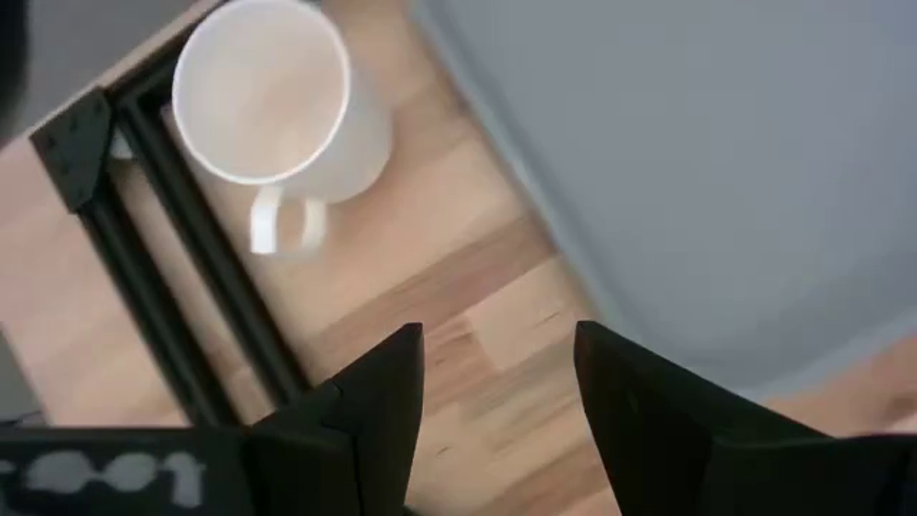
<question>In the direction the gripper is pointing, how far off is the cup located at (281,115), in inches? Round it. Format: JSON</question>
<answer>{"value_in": 8}</answer>
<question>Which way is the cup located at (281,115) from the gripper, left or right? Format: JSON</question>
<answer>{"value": "left"}</answer>
